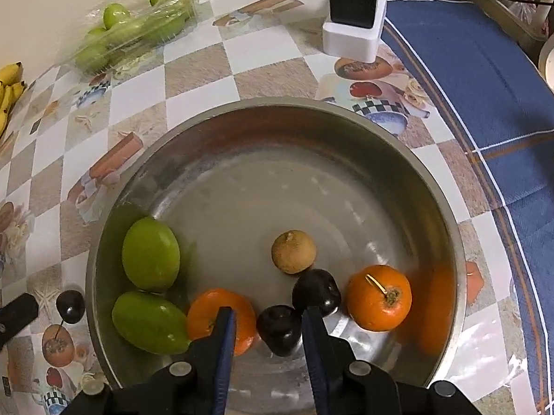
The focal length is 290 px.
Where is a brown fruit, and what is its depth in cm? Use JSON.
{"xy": [294, 250], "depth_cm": 15.9}
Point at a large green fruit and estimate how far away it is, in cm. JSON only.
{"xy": [146, 320], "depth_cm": 15.8}
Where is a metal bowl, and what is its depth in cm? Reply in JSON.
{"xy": [250, 170], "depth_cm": 19.8}
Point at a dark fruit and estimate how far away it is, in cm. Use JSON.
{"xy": [279, 324], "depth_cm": 14.8}
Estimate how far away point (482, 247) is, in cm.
15.8
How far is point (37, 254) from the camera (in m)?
0.227
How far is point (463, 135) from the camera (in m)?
0.178
